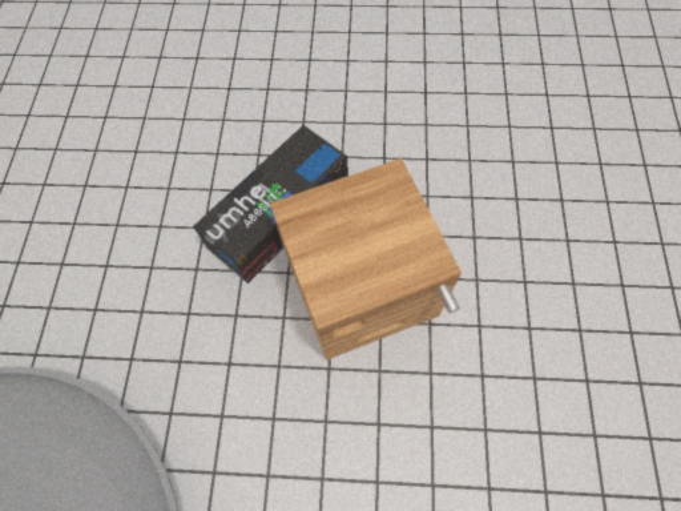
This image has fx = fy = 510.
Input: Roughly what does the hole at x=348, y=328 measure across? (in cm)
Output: 2 cm
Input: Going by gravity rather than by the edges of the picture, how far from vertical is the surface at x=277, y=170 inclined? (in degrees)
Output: 90°
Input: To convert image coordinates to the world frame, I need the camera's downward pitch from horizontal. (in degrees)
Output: 66°
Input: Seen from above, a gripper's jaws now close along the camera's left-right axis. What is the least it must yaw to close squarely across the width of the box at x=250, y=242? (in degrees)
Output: 45°
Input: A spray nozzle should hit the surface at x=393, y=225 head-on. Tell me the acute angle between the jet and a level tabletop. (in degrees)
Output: 90°
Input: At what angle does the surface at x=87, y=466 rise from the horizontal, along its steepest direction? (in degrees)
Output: 1°
